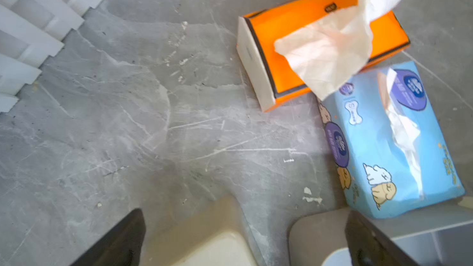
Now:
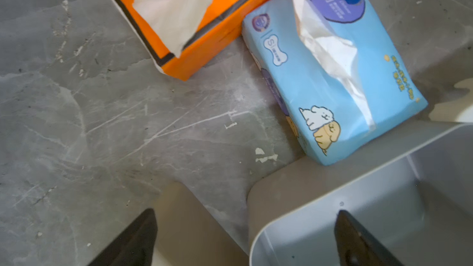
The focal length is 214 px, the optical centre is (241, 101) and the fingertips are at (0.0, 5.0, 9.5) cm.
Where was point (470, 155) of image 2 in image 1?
out of view
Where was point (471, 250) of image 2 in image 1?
out of view
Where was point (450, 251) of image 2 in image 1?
out of view
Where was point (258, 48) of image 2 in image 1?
[338, 106]
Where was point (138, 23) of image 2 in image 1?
[269, 63]
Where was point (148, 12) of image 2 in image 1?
[293, 61]
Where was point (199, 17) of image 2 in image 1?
[342, 79]
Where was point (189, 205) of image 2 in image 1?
[237, 220]
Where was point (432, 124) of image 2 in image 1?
[468, 210]
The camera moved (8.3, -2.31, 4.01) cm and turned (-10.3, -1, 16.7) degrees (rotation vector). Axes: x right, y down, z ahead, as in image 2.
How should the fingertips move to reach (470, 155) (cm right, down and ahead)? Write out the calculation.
Same point in image 1: out of view, so can't triangulate
Depth ≈ 16.5 cm
Right of the camera ≈ 17.8 cm
Down from the camera ≈ 3.9 cm
Offset = (right, down, depth) − fingertips = (17.8, 3.9, 16.5) − (0.0, 5.0, 9.5) = (17.8, -1.1, 7.0) cm
Between the fingers? no
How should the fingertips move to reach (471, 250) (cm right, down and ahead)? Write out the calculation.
Same point in image 1: out of view, so can't triangulate
Depth ≈ 18.0 cm
Right of the camera ≈ 19.4 cm
Down from the camera ≈ 11.8 cm
Offset = (right, down, depth) − fingertips = (19.4, 11.8, 18.0) − (0.0, 5.0, 9.5) = (19.4, 6.8, 8.5) cm
Between the fingers? no
